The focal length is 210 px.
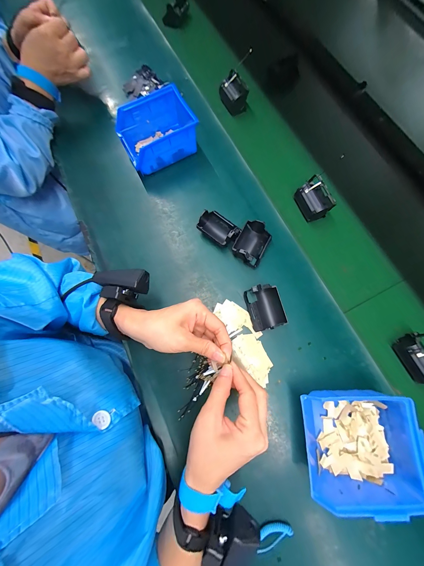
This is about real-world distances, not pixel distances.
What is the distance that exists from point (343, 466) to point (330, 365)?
132 millimetres

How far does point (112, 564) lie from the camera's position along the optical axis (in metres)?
0.21

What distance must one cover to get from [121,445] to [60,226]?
0.59 metres

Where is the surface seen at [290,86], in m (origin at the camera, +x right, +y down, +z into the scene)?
(0.186, -0.465, 0.499)

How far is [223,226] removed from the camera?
0.40 m

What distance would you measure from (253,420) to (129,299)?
20.2 centimetres

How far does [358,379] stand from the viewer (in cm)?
33.4

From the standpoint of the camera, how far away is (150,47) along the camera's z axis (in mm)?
497

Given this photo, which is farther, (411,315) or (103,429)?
(411,315)

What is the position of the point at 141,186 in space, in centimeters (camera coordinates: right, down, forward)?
(-14.7, -20.2, 44.0)

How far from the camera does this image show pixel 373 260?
39.1 centimetres

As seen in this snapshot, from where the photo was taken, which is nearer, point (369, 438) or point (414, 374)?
point (369, 438)

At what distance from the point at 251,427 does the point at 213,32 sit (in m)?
1.20

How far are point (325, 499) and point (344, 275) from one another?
1.063ft

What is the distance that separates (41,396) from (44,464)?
0.05 meters

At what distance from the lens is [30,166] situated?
0.44 metres

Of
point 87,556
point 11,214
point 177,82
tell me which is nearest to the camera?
point 87,556

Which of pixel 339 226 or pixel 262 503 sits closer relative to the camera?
pixel 262 503

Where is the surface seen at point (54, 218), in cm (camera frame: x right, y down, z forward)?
(-42.9, -17.6, 57.3)

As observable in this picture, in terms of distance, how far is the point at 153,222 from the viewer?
0.42 m

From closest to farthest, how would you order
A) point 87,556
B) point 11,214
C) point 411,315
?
point 87,556 → point 411,315 → point 11,214

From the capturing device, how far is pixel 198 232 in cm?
40.7

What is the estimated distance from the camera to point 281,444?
317 millimetres
